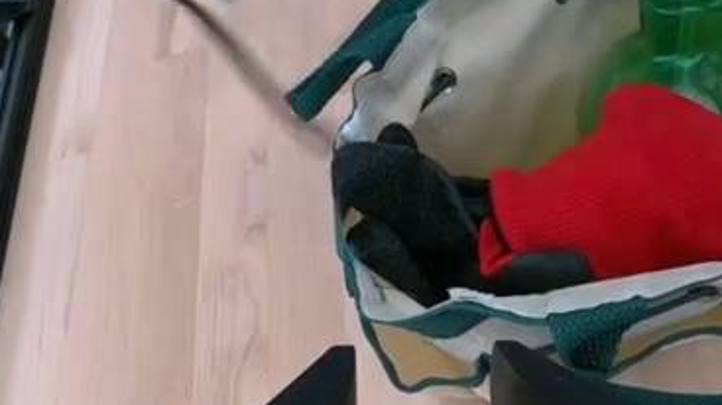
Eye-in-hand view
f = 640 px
1. Suppose I mirror this picture across its horizontal axis. Would the green spray bottle at (699, 32) then appear on the left or right?
right
2. Should someone behind the camera, looking the same way, grab the green spray bottle at (699, 32) with their left or right hand if they want to reach across their body?
left
3. Would you disagree or agree that, from the camera's view, the red-and-black glove at (630, 189) is not on the gripper's right?
disagree
